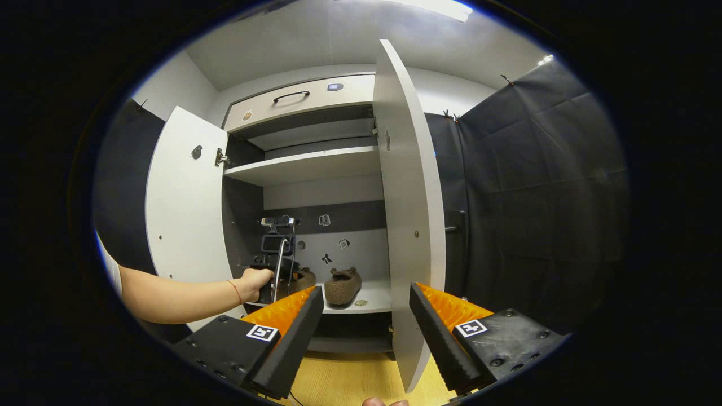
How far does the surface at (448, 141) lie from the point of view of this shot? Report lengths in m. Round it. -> 1.08 m
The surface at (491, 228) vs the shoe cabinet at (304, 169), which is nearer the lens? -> the shoe cabinet at (304, 169)
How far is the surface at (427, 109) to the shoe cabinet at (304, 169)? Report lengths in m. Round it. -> 1.15 m
